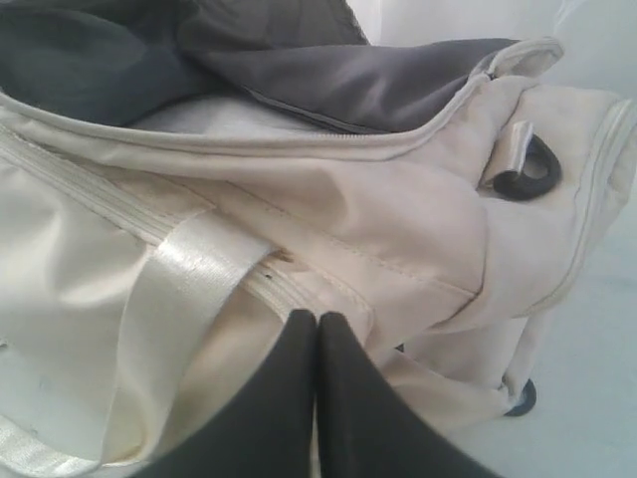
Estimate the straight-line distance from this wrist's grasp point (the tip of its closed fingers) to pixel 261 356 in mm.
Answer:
57

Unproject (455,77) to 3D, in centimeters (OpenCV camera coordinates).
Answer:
(9.5, -9.7, 34.0)

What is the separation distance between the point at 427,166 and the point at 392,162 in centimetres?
1.8

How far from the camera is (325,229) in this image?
0.600 ft

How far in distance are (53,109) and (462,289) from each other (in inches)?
11.36

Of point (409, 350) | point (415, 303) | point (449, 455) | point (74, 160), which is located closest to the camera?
point (449, 455)

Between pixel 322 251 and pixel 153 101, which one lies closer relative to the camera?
pixel 322 251

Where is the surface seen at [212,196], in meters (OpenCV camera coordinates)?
(-0.045, -0.009, 0.210)

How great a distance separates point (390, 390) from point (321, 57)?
1.149ft

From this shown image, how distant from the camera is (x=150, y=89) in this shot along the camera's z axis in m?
0.39

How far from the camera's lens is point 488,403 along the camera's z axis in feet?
0.85

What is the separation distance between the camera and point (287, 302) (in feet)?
0.54

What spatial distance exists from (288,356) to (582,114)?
24.4 cm

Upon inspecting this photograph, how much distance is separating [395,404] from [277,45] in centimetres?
43.2

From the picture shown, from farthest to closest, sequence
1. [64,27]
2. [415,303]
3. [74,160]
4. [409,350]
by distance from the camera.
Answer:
[64,27] → [409,350] → [74,160] → [415,303]

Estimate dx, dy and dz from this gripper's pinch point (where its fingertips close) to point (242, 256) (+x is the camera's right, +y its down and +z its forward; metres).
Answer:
(-0.026, -0.018, 0.054)

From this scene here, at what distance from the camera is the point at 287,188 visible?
18.8 cm

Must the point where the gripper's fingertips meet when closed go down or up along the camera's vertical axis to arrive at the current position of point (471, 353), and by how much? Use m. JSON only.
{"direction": "down", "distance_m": 0.043}

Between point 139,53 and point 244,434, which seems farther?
point 139,53

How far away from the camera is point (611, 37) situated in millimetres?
646

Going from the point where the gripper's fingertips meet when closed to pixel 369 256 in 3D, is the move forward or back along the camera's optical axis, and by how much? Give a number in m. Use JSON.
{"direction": "forward", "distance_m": 0.055}

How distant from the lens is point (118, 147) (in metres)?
0.21

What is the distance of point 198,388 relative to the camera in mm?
180

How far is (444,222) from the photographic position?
17.0 centimetres

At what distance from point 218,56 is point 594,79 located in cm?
52.9

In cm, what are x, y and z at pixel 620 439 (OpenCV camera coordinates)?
(16.7, 12.3, 27.3)

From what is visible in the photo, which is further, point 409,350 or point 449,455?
point 409,350
